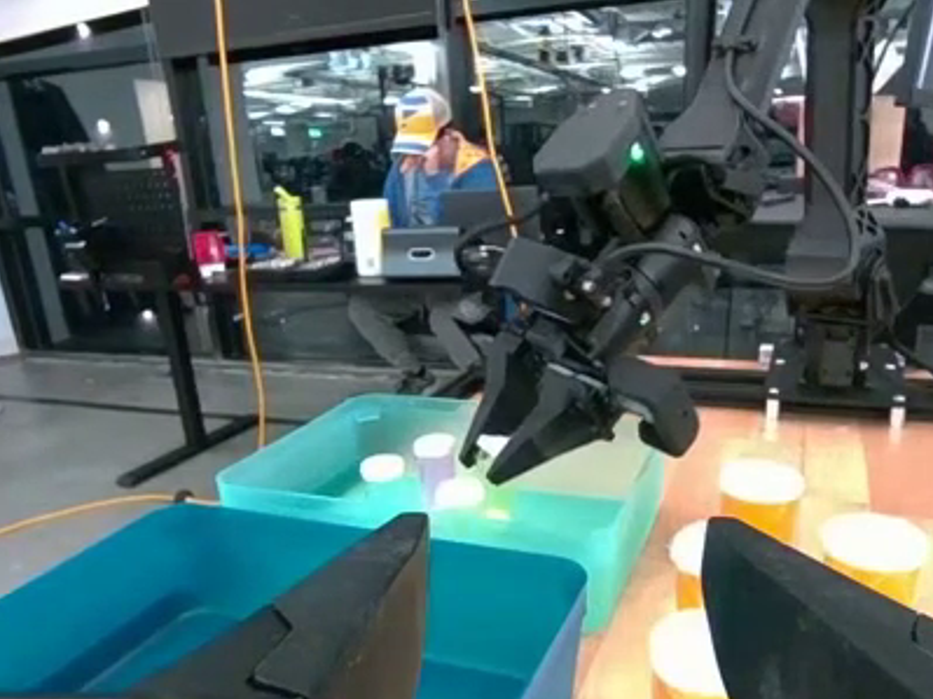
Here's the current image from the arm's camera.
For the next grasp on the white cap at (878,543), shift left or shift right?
Right.

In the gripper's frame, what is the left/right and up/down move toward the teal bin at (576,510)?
Right 4.2 centimeters / down 19.2 centimeters.

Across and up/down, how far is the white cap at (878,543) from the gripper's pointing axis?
Right 17.6 centimeters / down 12.9 centimeters.

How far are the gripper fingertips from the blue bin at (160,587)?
39.3 centimeters.

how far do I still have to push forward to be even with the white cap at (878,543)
23.7 centimeters.

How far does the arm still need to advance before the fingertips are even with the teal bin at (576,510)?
40.0 centimeters.

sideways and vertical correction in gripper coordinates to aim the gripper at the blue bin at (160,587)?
Left 20.9 centimeters / down 18.2 centimeters.

